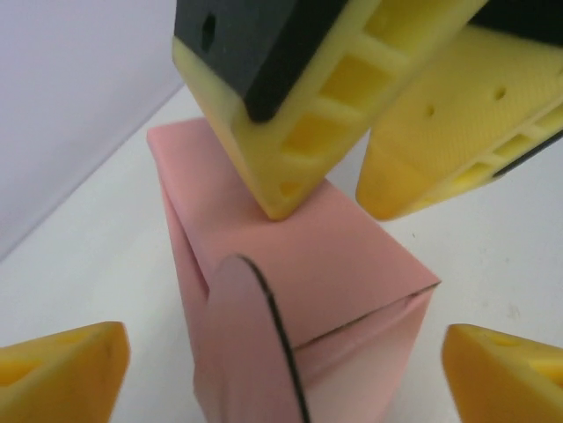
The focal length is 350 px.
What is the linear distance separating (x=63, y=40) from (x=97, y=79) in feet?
0.184

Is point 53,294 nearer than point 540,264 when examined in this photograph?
No

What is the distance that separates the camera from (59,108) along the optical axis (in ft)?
1.421

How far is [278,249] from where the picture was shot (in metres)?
0.084

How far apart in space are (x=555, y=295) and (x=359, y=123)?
0.627 feet

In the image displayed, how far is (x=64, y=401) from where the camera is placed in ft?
0.230

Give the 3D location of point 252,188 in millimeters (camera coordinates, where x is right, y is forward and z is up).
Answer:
(-6, 80, 5)

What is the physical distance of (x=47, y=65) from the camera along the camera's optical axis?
0.409 meters

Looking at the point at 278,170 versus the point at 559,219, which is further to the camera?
the point at 559,219

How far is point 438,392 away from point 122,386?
21.1 cm

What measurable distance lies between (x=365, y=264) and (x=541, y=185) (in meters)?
0.211

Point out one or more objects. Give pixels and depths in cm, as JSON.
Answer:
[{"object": "pale wall", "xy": [71, 88], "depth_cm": 43.7}]

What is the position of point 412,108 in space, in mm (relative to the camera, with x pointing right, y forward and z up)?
(35, 89, 27)

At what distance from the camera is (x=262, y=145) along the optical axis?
6.4cm

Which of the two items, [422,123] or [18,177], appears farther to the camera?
[18,177]

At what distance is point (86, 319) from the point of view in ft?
0.987

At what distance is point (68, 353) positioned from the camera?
72 millimetres

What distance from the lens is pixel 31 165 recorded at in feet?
1.411
